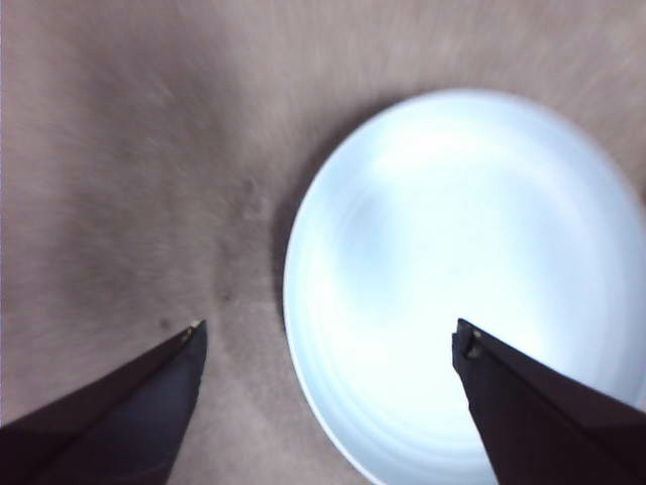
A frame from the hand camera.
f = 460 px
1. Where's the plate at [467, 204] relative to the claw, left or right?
Right, as far as I can tell.
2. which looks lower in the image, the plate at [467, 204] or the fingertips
The fingertips are lower in the image.
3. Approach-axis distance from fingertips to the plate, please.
0.130 meters along the approach axis.
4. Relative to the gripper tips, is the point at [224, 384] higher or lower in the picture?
The point at [224, 384] is lower in the picture.
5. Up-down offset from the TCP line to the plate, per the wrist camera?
Roughly 0.003 meters up.
